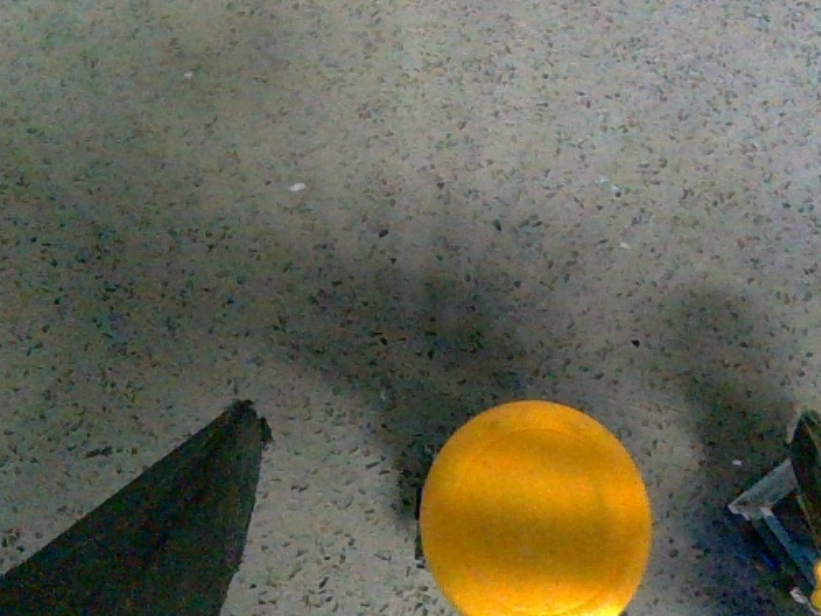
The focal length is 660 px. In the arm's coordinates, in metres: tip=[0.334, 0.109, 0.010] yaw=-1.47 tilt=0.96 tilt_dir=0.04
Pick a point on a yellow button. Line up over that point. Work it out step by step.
Yellow button: at (533, 526)
Spot straight below the gripper: (509, 439)
Error right in the image ≈ 0.004 m
Error up in the image ≈ -0.013 m
Image right, in the arm's axes = (cos(yaw), sin(yaw)) = (cos(-1.47), sin(-1.47)) = (0.101, -0.995)
Image up, in the arm's axes = (-sin(yaw), cos(yaw)) = (0.995, 0.101)
Move = error right · image right + error up · image up = 0.004 · (0.101, -0.995) + (-0.013) · (0.995, 0.101) = (-0.013, -0.005) m
New position = tip + move = (0.334, 0.109) + (-0.013, -0.005) = (0.321, 0.104) m
Length of the move = √((-0.013)² + (-0.005)²) = 0.014 m
Lined up to begin with (within 0.02 m)? 0.014 < 0.02, so yes
